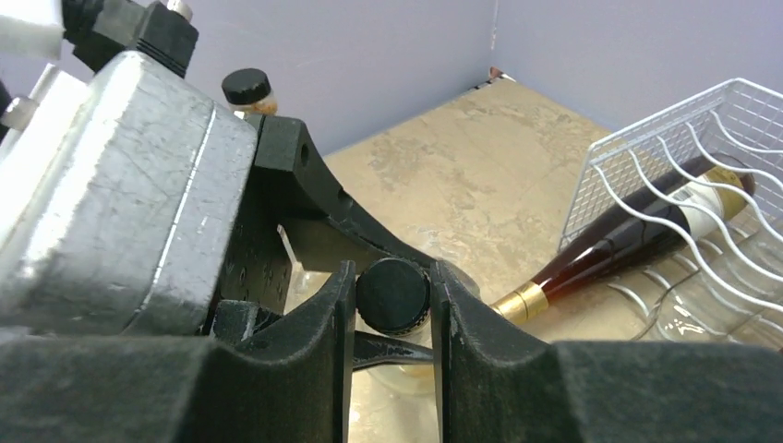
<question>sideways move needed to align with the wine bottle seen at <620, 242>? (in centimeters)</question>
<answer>right: 21.3 centimeters</answer>
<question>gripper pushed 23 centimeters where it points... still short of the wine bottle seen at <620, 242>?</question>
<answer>no</answer>
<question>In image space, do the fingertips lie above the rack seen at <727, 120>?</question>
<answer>no</answer>
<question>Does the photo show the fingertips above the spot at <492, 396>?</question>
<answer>yes</answer>
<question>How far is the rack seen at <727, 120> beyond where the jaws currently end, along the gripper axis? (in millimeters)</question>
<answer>about 258 millimeters</answer>
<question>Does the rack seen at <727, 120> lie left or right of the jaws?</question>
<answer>right</answer>
